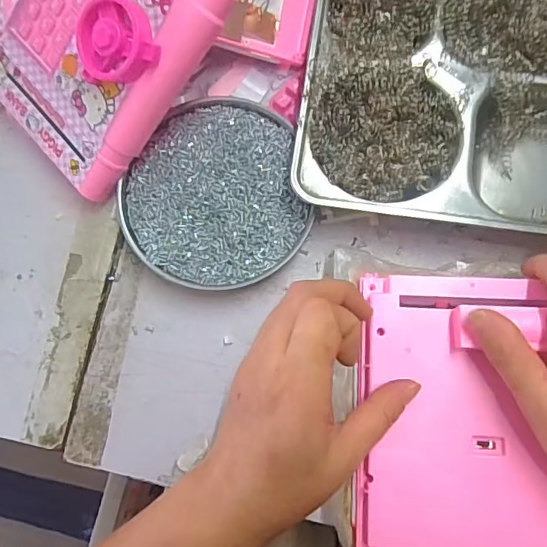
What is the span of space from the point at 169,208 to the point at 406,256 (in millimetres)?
171

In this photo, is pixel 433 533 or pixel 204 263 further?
pixel 204 263

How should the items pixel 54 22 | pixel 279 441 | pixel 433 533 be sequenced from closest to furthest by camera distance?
pixel 279 441 < pixel 433 533 < pixel 54 22

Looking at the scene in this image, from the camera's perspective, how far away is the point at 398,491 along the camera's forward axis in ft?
0.91

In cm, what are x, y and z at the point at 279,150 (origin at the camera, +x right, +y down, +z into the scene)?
(0.4, -8.6, 35.0)

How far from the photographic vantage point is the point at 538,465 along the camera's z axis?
270 mm

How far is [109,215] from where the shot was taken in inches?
14.28

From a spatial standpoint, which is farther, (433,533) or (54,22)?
(54,22)

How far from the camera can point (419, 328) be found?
0.959 feet

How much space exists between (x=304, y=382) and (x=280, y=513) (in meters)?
0.07

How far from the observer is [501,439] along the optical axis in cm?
27.7

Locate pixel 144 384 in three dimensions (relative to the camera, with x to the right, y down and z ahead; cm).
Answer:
(-9.1, 7.8, 35.1)

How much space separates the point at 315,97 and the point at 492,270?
16.2 cm

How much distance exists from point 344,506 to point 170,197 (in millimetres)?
231

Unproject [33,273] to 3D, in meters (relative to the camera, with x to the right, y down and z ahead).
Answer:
(-0.172, 0.000, 0.360)

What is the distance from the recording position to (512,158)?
0.36m

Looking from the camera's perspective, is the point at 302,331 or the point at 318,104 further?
the point at 318,104

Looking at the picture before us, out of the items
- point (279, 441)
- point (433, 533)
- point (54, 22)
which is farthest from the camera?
point (54, 22)

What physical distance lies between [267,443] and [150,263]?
0.506 ft

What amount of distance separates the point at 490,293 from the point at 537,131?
0.484ft

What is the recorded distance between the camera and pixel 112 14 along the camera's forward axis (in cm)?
29.3

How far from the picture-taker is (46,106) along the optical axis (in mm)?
342

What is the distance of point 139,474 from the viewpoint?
0.34 m
